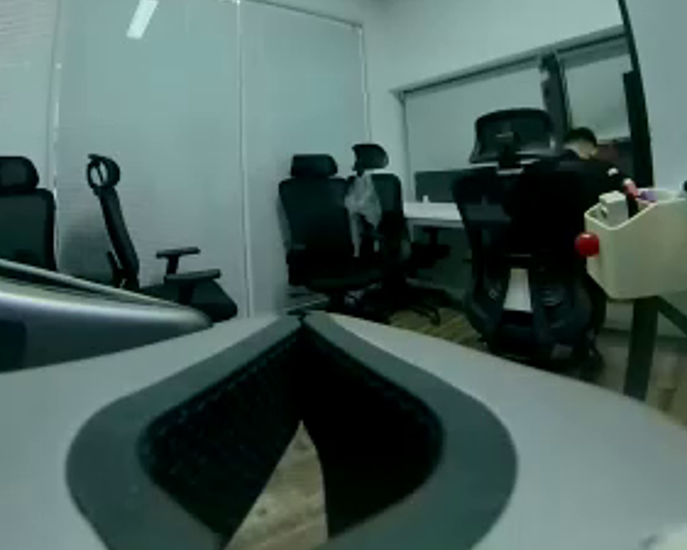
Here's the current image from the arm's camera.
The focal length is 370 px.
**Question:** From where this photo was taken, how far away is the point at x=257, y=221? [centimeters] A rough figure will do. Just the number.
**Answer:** 246

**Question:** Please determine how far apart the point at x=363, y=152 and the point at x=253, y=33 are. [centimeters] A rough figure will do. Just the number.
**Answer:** 117

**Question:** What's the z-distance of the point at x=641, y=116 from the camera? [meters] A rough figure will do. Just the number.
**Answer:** 0.42

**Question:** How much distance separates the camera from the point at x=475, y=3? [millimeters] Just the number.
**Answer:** 2135

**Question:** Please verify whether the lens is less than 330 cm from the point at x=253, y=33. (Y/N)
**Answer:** Y.

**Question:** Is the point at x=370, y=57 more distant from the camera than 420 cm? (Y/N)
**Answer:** N.

